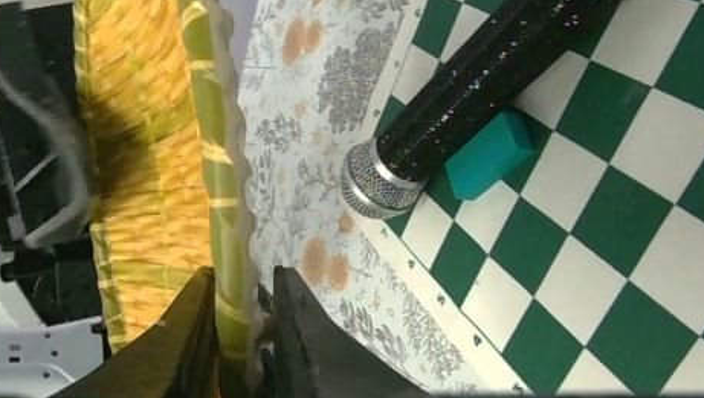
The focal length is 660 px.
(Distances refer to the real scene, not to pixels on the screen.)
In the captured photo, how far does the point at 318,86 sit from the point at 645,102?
0.311m

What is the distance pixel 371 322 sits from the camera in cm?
46.0

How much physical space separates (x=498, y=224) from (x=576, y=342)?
0.251 feet

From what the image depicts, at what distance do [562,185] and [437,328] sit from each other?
0.386ft

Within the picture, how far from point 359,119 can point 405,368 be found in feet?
0.616

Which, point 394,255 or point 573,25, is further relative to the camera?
point 394,255

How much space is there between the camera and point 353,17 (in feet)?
1.748

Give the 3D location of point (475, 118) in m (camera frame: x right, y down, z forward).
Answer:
(0.064, -0.043, 0.363)

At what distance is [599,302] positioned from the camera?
31.1 cm

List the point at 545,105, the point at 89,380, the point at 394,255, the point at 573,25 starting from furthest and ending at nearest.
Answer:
1. the point at 394,255
2. the point at 545,105
3. the point at 573,25
4. the point at 89,380

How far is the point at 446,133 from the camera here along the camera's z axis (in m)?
0.371

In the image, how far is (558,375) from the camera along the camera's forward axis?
0.325m

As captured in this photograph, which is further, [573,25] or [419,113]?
[419,113]

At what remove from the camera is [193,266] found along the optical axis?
0.647ft

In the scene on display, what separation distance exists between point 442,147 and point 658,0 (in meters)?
0.124

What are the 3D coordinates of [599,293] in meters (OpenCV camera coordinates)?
(0.108, 0.042, 0.312)

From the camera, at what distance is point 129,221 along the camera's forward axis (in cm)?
22.8

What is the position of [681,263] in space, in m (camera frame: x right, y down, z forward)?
(0.129, 0.026, 0.283)

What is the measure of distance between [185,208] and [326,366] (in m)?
0.122

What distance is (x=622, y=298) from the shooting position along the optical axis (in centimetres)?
30.2

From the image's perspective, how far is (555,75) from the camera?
1.145 feet

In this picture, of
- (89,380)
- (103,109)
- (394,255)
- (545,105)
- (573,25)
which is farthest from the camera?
(394,255)
